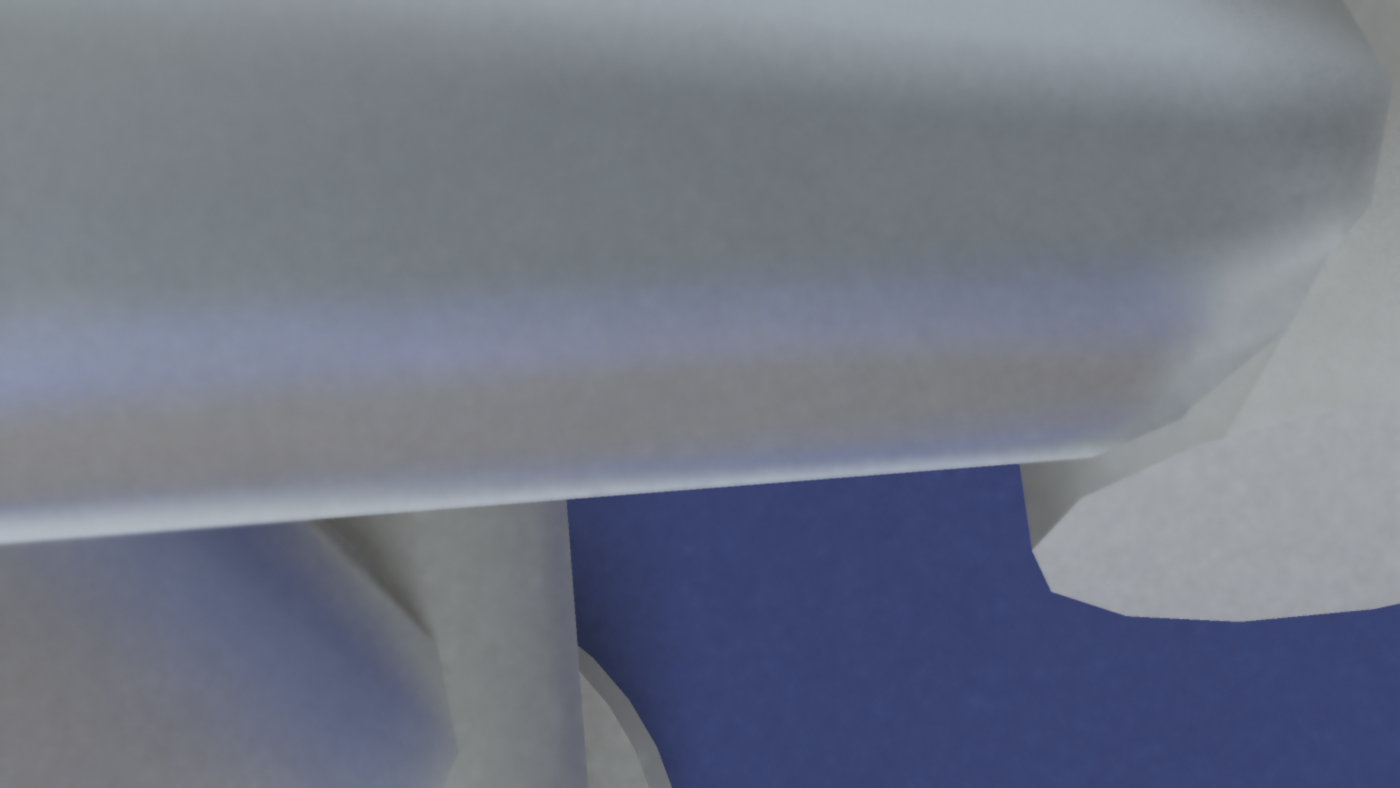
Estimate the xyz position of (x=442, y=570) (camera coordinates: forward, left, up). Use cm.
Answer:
(38.0, 3.7, -2.5)

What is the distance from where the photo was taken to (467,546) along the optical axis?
0.39 m

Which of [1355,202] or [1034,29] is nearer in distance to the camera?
[1034,29]

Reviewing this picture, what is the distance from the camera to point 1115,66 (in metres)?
0.29

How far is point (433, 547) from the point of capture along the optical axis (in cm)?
38.1

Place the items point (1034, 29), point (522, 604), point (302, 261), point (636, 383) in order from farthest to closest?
point (522, 604)
point (1034, 29)
point (636, 383)
point (302, 261)

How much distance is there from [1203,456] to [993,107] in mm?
67

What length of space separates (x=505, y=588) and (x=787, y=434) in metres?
0.12

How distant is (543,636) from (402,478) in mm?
152

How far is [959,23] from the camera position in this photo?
0.27 metres

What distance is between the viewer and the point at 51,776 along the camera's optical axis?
272 mm

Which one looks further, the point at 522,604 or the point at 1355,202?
the point at 522,604

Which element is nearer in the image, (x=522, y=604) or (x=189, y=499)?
(x=189, y=499)

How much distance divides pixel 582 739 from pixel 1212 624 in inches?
6.26

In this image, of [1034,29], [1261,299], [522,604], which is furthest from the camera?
[522,604]

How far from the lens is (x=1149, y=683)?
1.666 ft

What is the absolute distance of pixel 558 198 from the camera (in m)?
0.23

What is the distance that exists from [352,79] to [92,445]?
37 millimetres

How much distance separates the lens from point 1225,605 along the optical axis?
38.0 centimetres

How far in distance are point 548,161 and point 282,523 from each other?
0.321ft

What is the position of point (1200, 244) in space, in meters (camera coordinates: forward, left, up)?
(0.298, -0.056, 0.017)

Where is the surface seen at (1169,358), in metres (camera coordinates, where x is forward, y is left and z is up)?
(0.305, -0.054, 0.004)

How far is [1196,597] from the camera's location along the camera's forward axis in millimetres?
375
